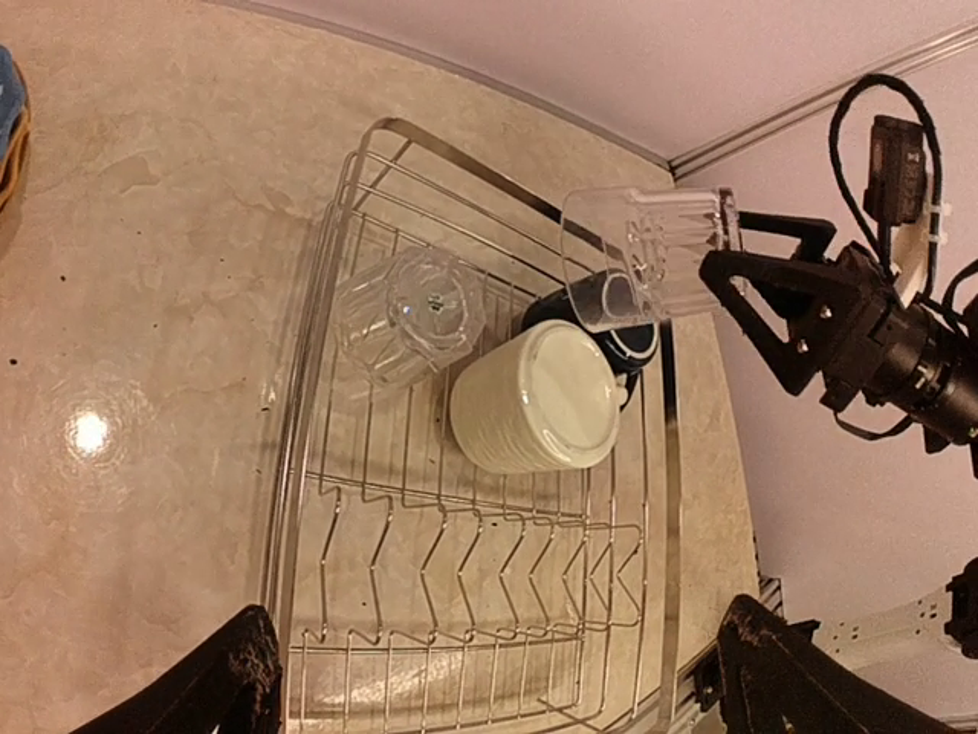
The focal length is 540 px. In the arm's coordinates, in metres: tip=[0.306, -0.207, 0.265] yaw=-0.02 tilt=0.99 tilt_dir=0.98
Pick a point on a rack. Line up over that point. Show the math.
Rack: at (443, 595)
Going straight down, the gripper lands at: (220, 564)
Gap right in the image ≈ 0.166 m
Gap up in the image ≈ -0.020 m
Image right, in the arm's axes = (cos(yaw), sin(yaw)) = (cos(-0.02), sin(-0.02)) = (1.000, -0.020)
Image up, in the arm's axes = (-sin(yaw), cos(yaw)) = (0.020, 1.000)
Move = gap right × image right + gap up × image up = 0.166 × (1.000, -0.020) + (-0.020) × (0.020, 1.000) = (0.166, -0.023) m
Target = tip + move = (0.306, -0.207) + (0.166, -0.023) = (0.472, -0.230) m
Distance to move = √(0.166² + (-0.023)²) = 0.168 m
Already lined up (within 0.02 m)? 0.168 ≥ 0.02, so no
